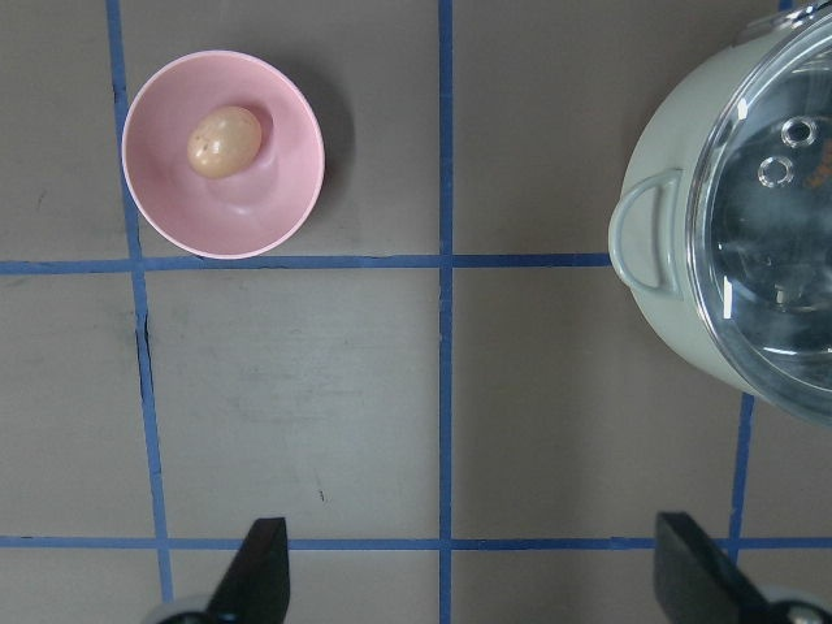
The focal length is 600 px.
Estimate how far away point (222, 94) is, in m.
0.424
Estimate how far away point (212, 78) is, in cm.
41.0
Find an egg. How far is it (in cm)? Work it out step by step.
Position in the image: (224, 143)
Edges: (188, 159), (259, 124)
Size in the image = √((259 − 188)² + (159 − 124)²) = 79 px
Physical size ≈ 5.7 cm
Distance from the camera = focal length × physical size ÷ size in the image = 600 × 5.7 ÷ 79 = 43.3 cm
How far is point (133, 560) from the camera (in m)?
0.512
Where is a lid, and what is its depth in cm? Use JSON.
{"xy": [761, 194], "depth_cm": 40.9}
